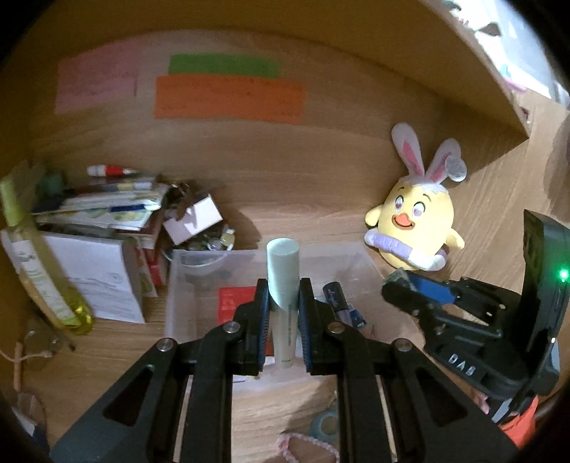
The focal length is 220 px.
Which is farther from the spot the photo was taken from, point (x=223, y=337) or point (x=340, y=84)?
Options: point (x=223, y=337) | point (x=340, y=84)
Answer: point (x=340, y=84)
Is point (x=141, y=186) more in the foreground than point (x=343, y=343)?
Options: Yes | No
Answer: No
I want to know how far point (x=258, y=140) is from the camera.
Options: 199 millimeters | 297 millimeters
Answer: 297 millimeters
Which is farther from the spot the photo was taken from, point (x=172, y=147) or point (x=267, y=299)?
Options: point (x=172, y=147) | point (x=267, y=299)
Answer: point (x=172, y=147)
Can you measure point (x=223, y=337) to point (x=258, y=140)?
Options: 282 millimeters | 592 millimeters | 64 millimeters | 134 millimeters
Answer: 282 millimeters
